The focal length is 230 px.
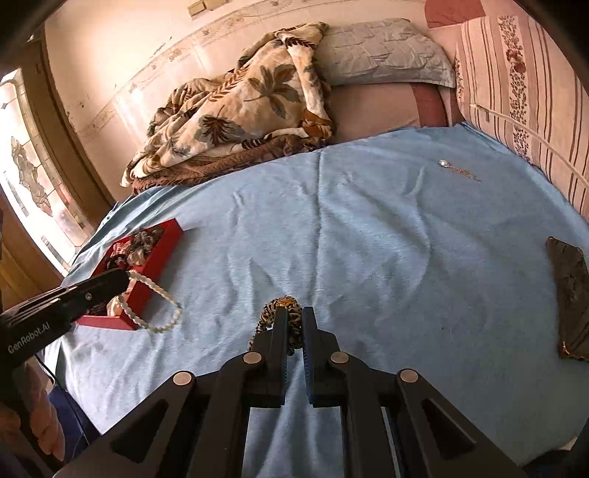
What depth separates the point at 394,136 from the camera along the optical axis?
1.516ft

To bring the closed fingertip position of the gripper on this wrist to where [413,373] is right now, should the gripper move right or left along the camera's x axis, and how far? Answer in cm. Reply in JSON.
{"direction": "right", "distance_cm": 4.2}

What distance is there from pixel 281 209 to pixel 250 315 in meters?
0.200

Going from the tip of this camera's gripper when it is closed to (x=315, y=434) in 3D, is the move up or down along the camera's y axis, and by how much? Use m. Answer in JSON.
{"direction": "down", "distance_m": 0.099}

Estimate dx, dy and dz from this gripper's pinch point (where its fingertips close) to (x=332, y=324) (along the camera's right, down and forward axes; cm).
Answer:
(3.8, 2.8, 6.9)

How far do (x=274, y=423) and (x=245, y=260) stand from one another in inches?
8.31

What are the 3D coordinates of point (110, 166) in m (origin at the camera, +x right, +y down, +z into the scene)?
(-1.115, -0.540, 0.988)

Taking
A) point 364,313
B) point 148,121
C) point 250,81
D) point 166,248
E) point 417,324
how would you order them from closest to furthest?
point 417,324, point 364,313, point 166,248, point 250,81, point 148,121

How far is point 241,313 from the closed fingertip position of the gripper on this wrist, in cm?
12.7

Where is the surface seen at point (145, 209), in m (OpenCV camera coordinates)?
(-0.467, -0.142, 0.609)

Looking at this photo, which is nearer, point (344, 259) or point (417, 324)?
point (417, 324)

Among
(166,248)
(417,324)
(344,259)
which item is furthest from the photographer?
(166,248)

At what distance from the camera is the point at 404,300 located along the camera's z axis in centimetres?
18.9

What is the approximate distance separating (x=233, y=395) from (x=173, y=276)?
325 millimetres

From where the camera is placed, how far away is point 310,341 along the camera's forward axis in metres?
0.089

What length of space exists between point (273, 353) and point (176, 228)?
1.343ft

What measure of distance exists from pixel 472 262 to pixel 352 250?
143mm

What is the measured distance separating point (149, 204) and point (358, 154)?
26.14 inches

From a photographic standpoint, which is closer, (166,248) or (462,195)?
(462,195)

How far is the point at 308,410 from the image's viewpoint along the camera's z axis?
144 millimetres

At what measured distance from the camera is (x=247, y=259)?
1.008ft

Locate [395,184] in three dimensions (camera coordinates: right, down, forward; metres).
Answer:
(0.168, -0.112, 0.323)

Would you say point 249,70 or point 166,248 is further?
point 249,70

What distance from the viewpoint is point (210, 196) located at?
20.52 inches

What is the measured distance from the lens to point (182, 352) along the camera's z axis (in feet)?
0.711

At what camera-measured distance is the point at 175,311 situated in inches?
10.69

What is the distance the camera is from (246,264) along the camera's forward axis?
299 millimetres
